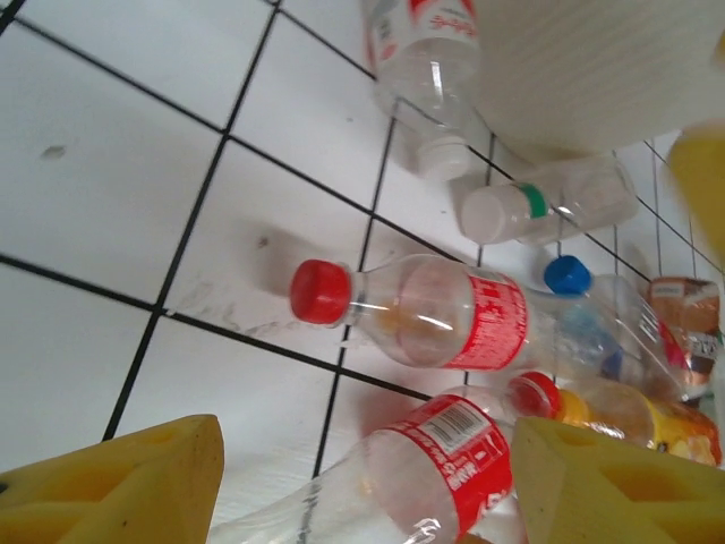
Camera distance of the spot at (654,160)?
=> 0.578 metres
How far is the spot at (421,262) from where the picture was taken?
=> 0.239 metres
is the spot at (705,491) further away than 0.1 metres from cam
True or false?
=> false
Find the distance between the spot at (108,206) and the camera.
=> 0.199 metres
distance from camera to the spot at (165,122)?
=> 0.222 metres
Does the gap between the lens and the spot at (561,232) exceed 0.1 metres? True or false?
=> true
Between the spot at (108,206) and the spot at (510,132), what's the distance?
=> 0.307 metres
